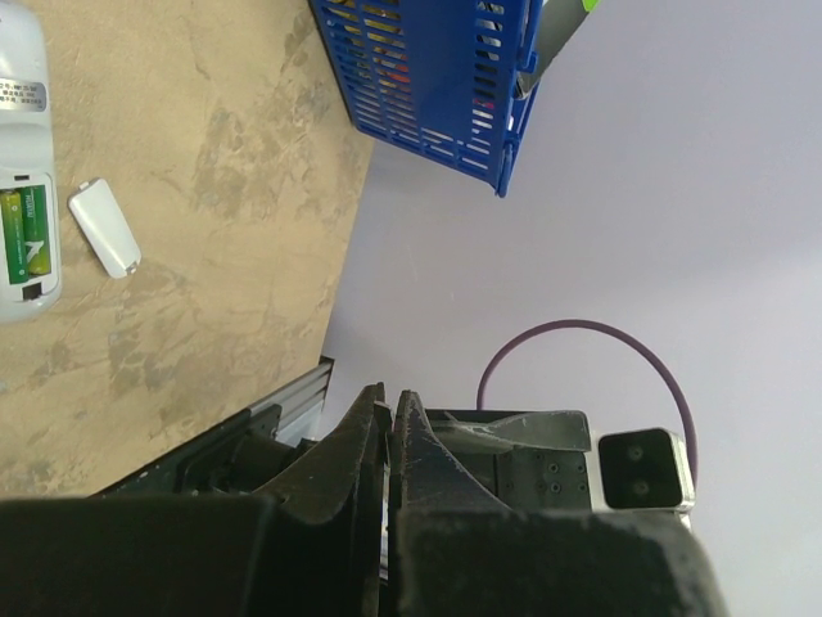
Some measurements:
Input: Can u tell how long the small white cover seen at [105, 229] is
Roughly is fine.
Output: 6 cm
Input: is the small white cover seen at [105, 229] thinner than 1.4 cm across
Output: nope
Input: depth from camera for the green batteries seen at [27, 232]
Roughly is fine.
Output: 23 cm
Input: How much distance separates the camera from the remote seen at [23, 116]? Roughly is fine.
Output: 21 cm
